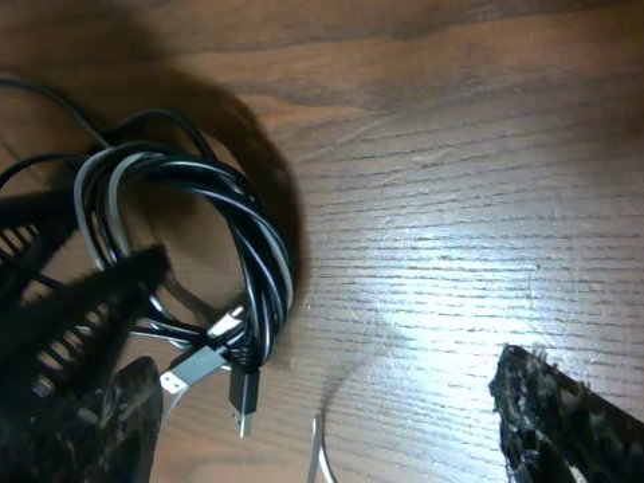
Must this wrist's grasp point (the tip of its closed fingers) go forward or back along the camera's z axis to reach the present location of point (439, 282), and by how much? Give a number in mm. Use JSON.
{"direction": "forward", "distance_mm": 63}

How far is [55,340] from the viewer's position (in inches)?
5.68

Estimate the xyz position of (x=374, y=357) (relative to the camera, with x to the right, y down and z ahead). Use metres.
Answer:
(0.022, 0.049, 0.184)

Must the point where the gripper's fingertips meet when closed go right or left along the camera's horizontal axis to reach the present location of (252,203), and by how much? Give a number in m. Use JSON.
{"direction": "left", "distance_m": 0.024}

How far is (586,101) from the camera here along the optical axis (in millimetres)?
118

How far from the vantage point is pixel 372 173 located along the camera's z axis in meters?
0.153

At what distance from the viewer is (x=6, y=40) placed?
0.674 ft

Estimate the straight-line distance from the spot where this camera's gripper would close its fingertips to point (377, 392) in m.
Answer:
0.104

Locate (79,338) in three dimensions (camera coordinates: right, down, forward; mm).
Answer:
(-89, 36, 158)

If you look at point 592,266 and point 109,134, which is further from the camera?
point 109,134

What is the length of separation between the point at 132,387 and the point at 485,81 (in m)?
0.122

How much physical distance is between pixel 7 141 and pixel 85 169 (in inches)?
3.80

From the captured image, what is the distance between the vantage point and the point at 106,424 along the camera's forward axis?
0.264 ft

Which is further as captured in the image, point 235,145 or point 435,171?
point 235,145

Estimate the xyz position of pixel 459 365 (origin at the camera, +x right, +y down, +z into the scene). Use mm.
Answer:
(53, 48, 168)

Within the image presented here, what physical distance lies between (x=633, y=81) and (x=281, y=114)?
107 mm

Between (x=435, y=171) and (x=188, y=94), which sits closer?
(x=435, y=171)

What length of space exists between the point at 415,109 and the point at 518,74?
0.031 m

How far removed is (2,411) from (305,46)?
0.484 feet

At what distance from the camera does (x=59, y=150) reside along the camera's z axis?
219 mm

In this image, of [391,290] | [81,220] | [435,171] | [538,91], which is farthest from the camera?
[81,220]

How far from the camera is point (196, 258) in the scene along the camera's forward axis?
207mm

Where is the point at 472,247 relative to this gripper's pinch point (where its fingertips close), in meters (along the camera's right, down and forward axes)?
(0.052, -0.032, 0.053)

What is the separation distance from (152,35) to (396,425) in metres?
0.193

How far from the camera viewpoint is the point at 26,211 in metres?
0.179

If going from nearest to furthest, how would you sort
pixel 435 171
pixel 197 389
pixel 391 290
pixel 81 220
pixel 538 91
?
pixel 538 91 < pixel 435 171 < pixel 391 290 < pixel 81 220 < pixel 197 389

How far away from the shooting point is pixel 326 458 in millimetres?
222
